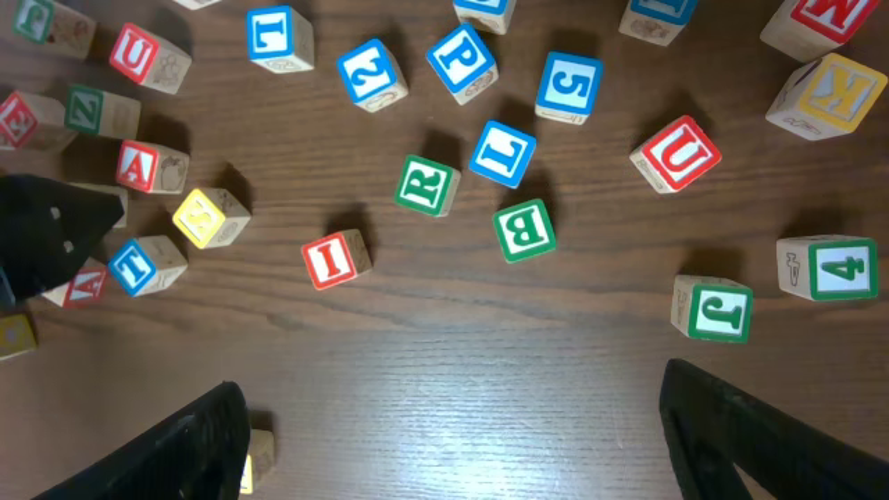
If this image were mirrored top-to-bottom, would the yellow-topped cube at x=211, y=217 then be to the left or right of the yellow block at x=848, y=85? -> Left
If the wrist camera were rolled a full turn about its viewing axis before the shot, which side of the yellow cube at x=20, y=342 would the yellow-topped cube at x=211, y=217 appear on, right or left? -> Right
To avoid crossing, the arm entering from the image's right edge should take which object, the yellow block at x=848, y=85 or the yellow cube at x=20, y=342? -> The yellow block
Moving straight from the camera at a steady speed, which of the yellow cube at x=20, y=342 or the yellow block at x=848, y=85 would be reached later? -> The yellow cube
